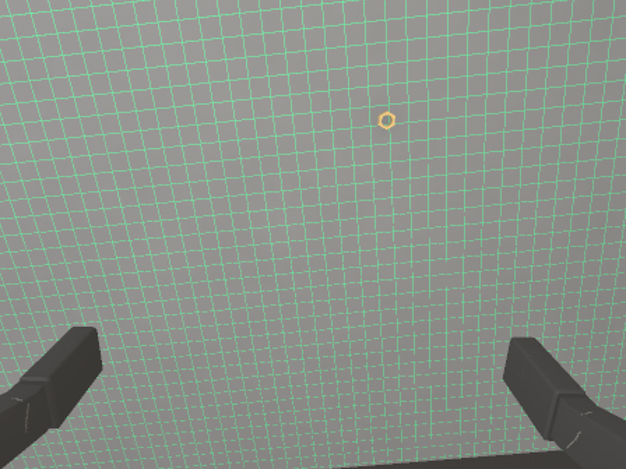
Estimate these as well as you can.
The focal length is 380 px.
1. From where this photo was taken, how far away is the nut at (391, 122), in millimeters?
Approximately 307 millimeters.
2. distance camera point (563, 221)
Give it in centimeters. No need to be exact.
Around 35 centimeters.
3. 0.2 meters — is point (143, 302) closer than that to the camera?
Nope.
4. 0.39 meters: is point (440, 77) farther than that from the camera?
Nope.
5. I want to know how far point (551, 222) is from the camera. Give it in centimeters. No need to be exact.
Point (551, 222) sits about 35 centimeters away.
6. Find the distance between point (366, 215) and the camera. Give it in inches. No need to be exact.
13 inches or so.
